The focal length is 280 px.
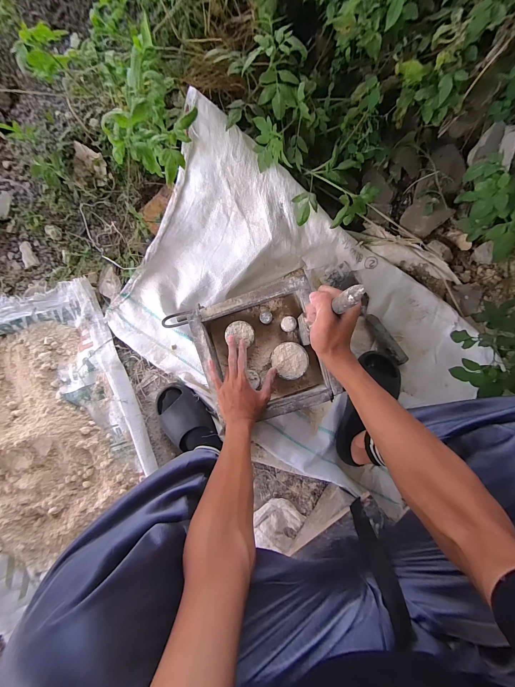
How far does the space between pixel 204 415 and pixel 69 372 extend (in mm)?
361

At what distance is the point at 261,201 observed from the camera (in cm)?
54.7

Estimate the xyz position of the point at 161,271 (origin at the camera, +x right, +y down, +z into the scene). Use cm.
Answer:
(-22.4, -16.7, 64.2)

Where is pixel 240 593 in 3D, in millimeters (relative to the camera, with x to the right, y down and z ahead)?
(-15, 223, 246)

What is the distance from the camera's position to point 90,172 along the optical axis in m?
0.679

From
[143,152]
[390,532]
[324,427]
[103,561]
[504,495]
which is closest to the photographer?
[103,561]

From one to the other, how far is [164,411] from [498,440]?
1.943ft

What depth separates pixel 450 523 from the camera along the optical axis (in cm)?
27.9

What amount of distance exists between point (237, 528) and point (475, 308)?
2.246 feet

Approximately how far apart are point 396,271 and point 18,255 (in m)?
0.941

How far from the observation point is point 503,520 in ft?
0.877

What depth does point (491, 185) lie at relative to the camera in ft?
1.355

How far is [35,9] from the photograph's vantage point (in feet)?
2.213

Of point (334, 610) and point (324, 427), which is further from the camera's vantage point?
point (324, 427)

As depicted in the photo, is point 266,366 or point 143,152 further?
point 266,366

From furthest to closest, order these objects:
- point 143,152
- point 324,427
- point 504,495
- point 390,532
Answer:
point 324,427 > point 390,532 > point 143,152 > point 504,495

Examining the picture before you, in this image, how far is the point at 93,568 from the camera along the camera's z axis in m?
0.248

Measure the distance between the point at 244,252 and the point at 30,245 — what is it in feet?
1.872

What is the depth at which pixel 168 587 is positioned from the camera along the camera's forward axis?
255 mm

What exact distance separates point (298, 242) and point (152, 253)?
320 millimetres

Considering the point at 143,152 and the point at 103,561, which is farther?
the point at 143,152

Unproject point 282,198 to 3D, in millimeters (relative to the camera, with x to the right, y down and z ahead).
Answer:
(49, -285, 543)

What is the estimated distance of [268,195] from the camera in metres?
0.539
